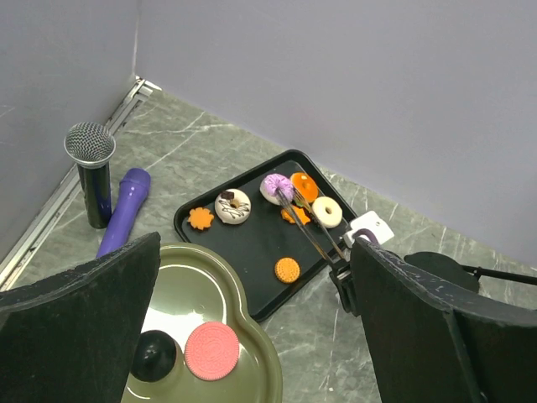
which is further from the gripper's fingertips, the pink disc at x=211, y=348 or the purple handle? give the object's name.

The purple handle

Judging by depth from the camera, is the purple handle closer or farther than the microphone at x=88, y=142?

Farther

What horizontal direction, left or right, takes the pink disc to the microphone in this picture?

Left

